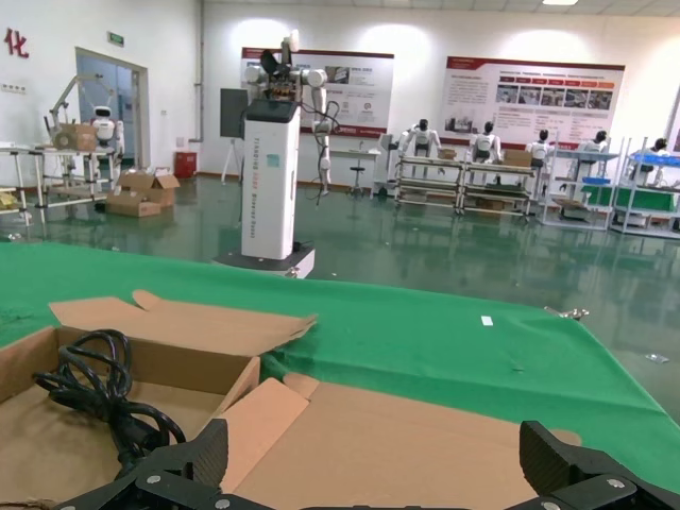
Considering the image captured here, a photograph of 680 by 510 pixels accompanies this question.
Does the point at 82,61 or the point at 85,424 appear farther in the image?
the point at 82,61

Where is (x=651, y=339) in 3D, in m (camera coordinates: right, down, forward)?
(1.928, 0.511, 2.564)

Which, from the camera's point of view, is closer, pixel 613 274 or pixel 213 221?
pixel 613 274

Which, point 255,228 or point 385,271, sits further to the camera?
point 385,271

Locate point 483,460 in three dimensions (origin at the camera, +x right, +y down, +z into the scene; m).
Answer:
(0.127, 0.182, 0.371)

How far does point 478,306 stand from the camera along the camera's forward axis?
0.752m

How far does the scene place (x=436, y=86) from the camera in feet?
21.240

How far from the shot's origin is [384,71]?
6515 mm

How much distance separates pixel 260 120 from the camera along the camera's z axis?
7.905 feet

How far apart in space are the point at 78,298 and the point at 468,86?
22.223 feet

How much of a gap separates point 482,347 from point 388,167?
624.5 centimetres

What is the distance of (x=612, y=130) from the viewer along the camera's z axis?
20.457 feet

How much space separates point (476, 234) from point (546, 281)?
1.468m

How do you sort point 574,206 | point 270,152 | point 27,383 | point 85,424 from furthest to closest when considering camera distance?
1. point 574,206
2. point 270,152
3. point 27,383
4. point 85,424

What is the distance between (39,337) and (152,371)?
0.124 meters

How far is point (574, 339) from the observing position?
0.653 m

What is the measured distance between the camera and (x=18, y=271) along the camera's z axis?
0.752m

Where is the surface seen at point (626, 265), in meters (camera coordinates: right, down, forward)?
(2.830, 0.076, 4.107)

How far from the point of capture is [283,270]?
7.996 ft

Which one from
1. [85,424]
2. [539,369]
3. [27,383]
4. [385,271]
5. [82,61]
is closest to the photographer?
[85,424]

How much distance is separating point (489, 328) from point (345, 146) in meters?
6.517

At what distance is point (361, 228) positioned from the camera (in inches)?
188.52

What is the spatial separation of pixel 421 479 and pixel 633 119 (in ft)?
24.732
